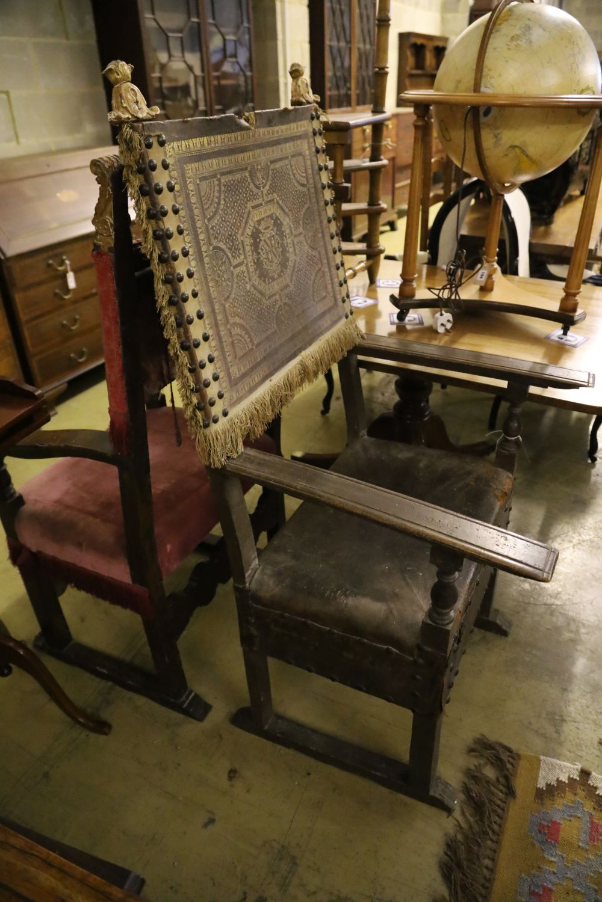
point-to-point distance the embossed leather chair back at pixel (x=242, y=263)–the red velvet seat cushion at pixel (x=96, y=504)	1.8 ft
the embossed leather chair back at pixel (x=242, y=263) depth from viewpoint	4.3 ft
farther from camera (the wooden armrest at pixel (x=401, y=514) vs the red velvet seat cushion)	the red velvet seat cushion
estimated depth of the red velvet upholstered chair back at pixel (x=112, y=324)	4.0 ft
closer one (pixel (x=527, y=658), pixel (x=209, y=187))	pixel (x=209, y=187)
